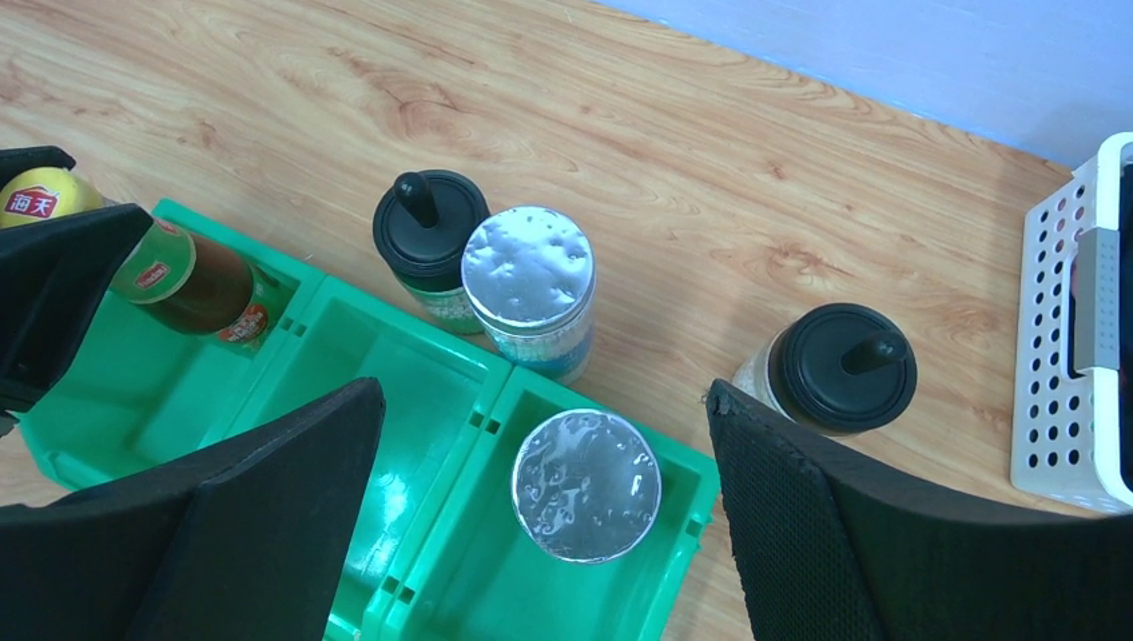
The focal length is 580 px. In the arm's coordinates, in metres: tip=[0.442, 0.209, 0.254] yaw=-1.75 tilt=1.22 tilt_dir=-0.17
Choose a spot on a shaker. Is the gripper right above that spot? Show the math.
Shaker: pixel (585, 485)
Spot straight below the gripper: (553, 438)
Offset right in the picture ≈ 0.012 m
Offset up in the picture ≈ -0.018 m
Picture right, in the arm's axes = (cos(yaw), sin(yaw)) = (cos(-1.75), sin(-1.75)) = (-0.178, -0.984)
Picture up, in the arm's axes = (-sin(yaw), cos(yaw)) = (0.984, -0.178)
Move = offset right × picture right + offset up × picture up = 0.012 × (-0.178, -0.984) + (-0.018) × (0.984, -0.178) = (-0.020, -0.009) m
New position = tip + move = (0.442, 0.209) + (-0.020, -0.009) = (0.422, 0.200) m
Length of the move = √((-0.020)² + (-0.009)²) = 0.022 m
Lined up (within 0.02 m)? 0.022 ≥ 0.02, so no
